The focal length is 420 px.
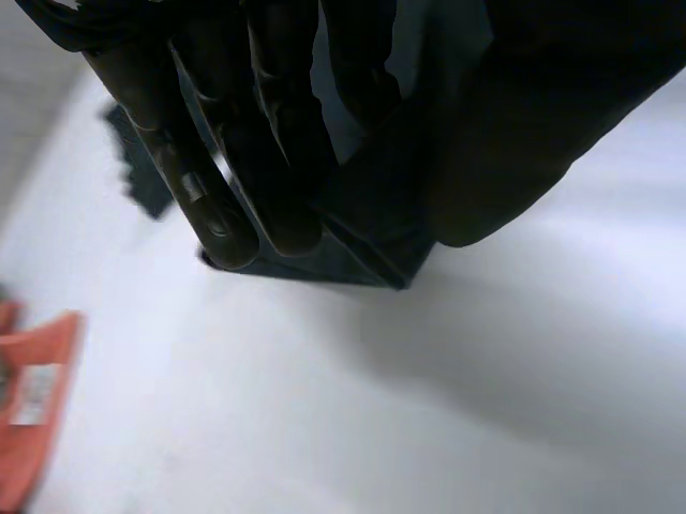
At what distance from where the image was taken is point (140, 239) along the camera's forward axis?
1.244 feet

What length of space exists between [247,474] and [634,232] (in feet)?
0.71

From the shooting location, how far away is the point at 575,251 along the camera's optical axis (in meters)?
0.18

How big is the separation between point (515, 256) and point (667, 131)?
0.08 m

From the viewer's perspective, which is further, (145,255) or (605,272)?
(145,255)

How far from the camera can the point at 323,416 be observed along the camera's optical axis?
0.694 feet

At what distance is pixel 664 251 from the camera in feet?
0.52

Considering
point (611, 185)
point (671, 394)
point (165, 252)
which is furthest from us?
point (165, 252)

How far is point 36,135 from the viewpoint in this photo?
66.5 centimetres

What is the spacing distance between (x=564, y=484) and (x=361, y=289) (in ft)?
0.40

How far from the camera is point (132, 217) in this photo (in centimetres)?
40.2

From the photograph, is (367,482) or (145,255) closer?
(367,482)

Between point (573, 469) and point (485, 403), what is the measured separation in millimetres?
37

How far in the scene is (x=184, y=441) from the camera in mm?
258

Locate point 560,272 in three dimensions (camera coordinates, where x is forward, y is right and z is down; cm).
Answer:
(17.6, 9.1, 0.5)

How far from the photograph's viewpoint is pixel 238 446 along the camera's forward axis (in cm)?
23.4

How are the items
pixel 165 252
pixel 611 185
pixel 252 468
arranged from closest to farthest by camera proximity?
pixel 611 185 → pixel 252 468 → pixel 165 252

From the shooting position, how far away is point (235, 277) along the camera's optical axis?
0.949 ft

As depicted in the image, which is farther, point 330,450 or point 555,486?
point 330,450

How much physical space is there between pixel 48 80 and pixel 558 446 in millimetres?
833

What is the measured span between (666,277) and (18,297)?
0.60 m

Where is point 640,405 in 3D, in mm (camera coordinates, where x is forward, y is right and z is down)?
(145, 103, 50)

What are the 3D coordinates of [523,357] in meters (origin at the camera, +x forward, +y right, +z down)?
(0.171, 0.073, 0.039)
